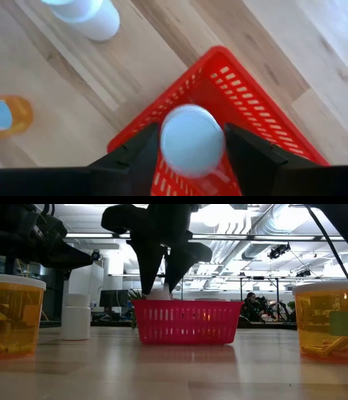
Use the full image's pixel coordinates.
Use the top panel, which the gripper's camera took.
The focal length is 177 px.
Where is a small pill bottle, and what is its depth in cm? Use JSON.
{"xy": [191, 139], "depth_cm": 9.9}
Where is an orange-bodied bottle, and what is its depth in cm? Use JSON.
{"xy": [13, 115], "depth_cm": 15.7}
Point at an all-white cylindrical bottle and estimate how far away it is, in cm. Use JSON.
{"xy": [87, 13], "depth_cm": 12.5}
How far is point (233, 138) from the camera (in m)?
0.091
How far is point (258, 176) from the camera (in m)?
0.069
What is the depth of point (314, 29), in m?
0.185
